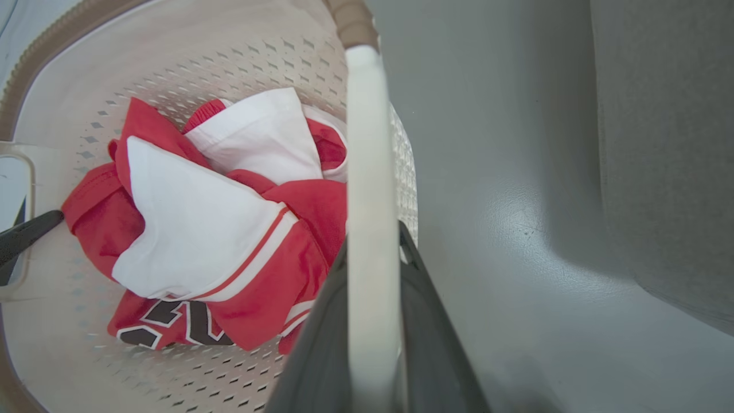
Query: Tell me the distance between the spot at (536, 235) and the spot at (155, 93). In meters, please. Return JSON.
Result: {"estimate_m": 0.303}
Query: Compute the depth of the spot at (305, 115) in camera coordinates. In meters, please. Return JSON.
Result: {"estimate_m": 0.188}
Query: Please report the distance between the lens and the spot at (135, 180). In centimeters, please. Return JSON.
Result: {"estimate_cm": 18.9}
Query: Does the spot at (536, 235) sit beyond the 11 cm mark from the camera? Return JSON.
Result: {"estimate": true}
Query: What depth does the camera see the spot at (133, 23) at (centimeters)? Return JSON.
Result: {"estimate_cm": 13.7}
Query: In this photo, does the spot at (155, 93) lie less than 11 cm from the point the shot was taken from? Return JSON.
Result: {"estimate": false}
